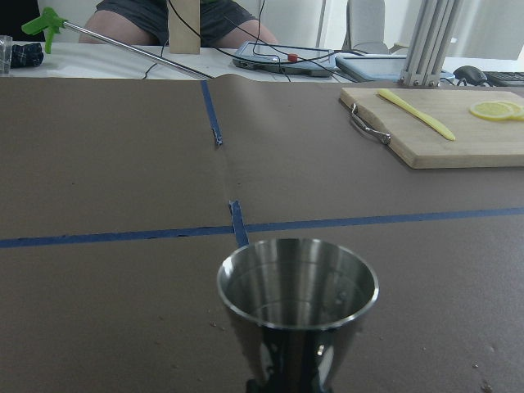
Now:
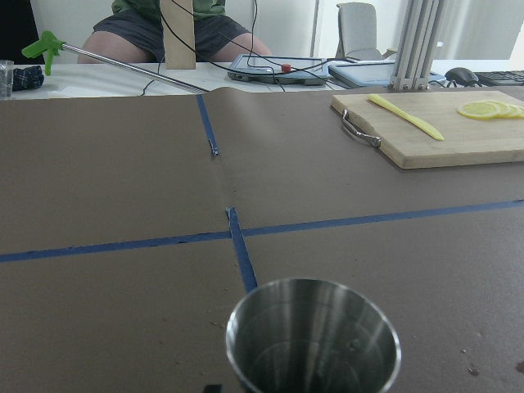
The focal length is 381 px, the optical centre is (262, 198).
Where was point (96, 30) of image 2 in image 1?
[99, 9]
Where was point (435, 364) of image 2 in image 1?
[447, 379]
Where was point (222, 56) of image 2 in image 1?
[227, 43]
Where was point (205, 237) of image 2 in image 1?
[207, 231]
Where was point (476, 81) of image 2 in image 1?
[485, 80]
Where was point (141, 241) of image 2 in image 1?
[138, 233]
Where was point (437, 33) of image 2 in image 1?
[451, 29]
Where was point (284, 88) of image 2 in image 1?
[290, 78]
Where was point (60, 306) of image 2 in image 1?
[50, 299]
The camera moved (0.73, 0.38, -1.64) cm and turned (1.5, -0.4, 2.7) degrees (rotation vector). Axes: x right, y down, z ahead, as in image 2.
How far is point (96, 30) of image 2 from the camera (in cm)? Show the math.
Match in image 1: (99, 9)
Lens distortion: small
With the camera's turn undone = (99, 9) rotated by (-1.5, 0.4, -2.7) degrees = (96, 29)
Parallax in y = 29 - 30 = -1 px, too small to triangulate
Depth by eye ≈ 134.9 cm
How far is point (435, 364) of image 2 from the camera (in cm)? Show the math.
Match in image 1: (447, 379)
Lens distortion: small
With the camera's turn undone = (447, 379) rotated by (-1.5, 0.4, -2.7) degrees = (461, 383)
Parallax in x = 461 - 435 = 26 px
Pixels from centre = 461 - 262 = 199 px
Depth = (focal length * move right - pixels from centre * move ahead) / parallax = (381 * 0.73 - 199 * (-1.64)) / 26 = (278.13 - (-326.36)) / 26 = 604.49 / 26 = 23.2 cm
